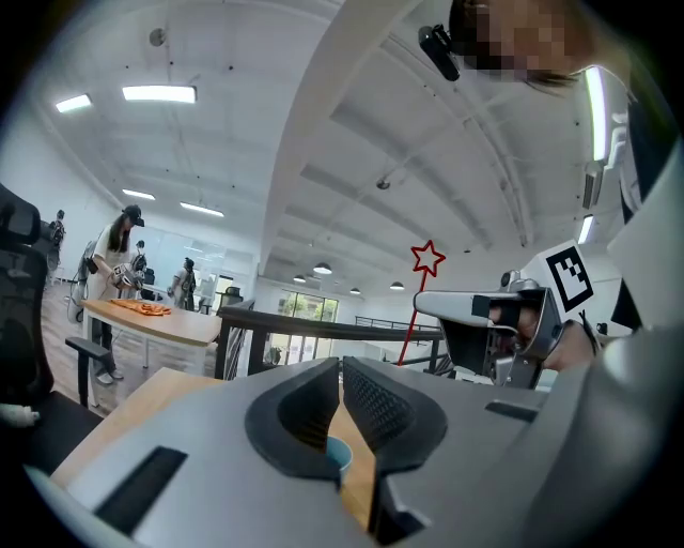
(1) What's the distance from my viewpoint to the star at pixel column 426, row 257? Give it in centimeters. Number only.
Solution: 648.9
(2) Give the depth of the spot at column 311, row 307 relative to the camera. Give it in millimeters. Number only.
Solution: 6971
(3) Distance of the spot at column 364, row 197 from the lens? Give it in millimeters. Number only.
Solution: 3716
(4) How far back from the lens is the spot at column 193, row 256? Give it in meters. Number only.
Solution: 4.001
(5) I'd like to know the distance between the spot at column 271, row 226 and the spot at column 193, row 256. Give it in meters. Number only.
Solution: 3.646
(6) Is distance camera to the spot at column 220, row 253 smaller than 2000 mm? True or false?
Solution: false
